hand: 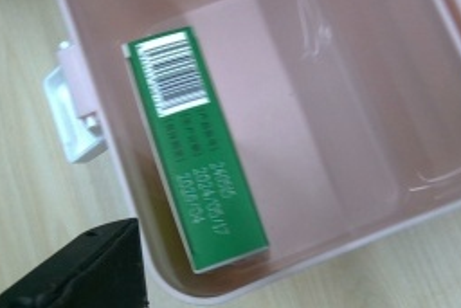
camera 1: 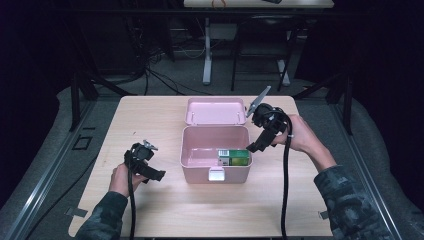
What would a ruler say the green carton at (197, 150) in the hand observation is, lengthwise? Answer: Roughly 9.1 cm.
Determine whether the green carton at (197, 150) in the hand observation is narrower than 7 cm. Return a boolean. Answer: true
